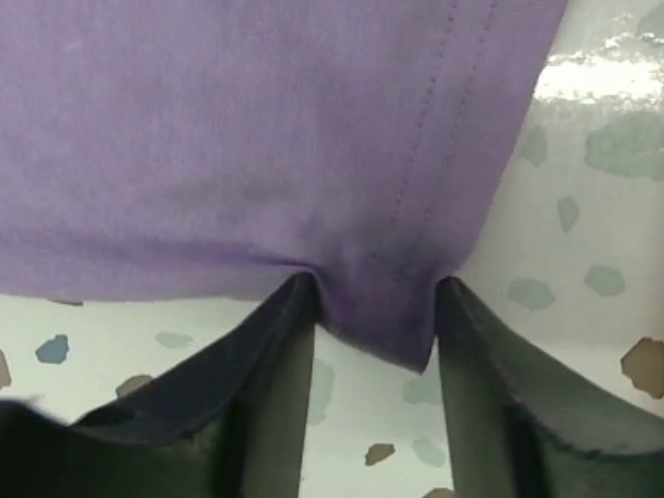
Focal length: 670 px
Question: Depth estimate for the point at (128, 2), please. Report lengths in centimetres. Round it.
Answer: About 12 centimetres.

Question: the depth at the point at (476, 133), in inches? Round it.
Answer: About 5 inches.

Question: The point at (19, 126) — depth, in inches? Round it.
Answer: About 5 inches.

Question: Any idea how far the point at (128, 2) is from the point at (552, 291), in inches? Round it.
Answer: About 4 inches.

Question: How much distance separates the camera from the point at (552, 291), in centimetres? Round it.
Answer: About 15 centimetres.

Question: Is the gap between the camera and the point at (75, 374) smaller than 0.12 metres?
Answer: Nope.

